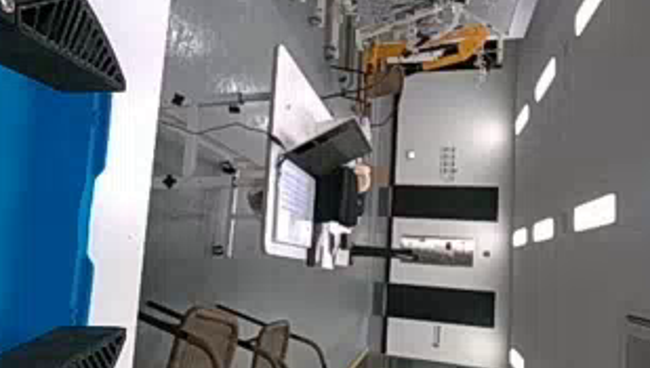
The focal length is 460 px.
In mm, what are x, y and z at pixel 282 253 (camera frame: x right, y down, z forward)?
(-126, 204, 1327)

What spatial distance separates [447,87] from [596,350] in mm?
6820

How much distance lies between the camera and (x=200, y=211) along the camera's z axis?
228.3 centimetres

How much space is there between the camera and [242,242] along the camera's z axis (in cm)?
279.3

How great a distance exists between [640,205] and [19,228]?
4620 mm

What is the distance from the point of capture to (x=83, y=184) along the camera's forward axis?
39.7 cm

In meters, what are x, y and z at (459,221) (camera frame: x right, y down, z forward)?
(2.873, 0.829, 10.091)

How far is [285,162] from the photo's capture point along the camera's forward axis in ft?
4.282

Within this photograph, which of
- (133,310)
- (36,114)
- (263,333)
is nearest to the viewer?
(36,114)

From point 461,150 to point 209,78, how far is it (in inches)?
338.53

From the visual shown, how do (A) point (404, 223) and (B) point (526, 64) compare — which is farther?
(A) point (404, 223)

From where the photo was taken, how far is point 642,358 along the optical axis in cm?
369.5

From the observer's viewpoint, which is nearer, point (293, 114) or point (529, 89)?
point (293, 114)

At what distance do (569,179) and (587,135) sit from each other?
0.847 m

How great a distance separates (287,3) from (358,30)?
91.20 inches

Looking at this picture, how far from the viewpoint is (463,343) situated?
9706mm

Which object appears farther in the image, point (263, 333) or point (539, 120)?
point (539, 120)

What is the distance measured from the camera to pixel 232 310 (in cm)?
242.5

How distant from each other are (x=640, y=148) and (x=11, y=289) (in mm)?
4733

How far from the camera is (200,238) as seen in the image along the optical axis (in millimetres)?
2287

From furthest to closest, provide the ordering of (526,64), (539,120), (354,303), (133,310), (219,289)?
(526,64) > (539,120) > (354,303) > (219,289) > (133,310)

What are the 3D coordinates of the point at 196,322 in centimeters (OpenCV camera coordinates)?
(-40.1, 43.3, 137.5)

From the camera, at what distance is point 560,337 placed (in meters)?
6.010
